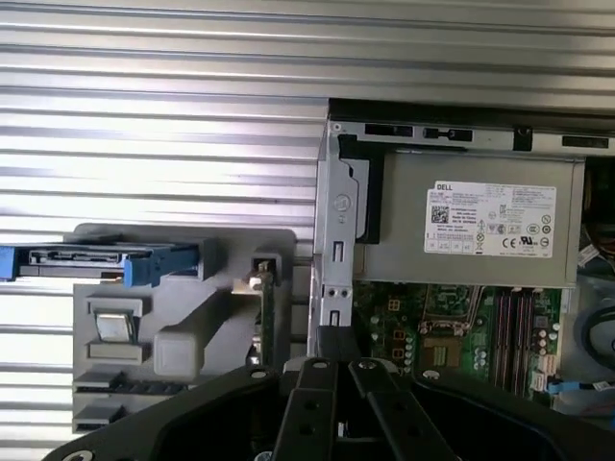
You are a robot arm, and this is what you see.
Question: How far into the scene is the ram at [266, 315], counting from the camera?
Answer: Approximately 30.7cm.

Question: Looking at this photo, what's the depth of the surface at [7, 102]?
Answer: The camera is 36.9cm from the surface at [7, 102].

Question: Measured from the camera, is the surface at [296, 372] farther than the surface at [308, 30]? Write 1 for yes and 0 for no.
Answer: 0

Question: is the surface at [254, 63] closer than 19cm to the camera
Write 1 for yes and 0 for no.
Answer: 0

